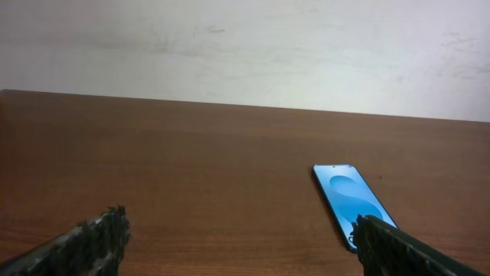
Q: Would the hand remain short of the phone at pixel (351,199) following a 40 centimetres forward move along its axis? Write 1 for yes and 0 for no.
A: 0
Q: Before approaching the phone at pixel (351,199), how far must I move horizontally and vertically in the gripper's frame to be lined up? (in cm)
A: The gripper should go 14.9 centimetres to the right and 15.9 centimetres down.
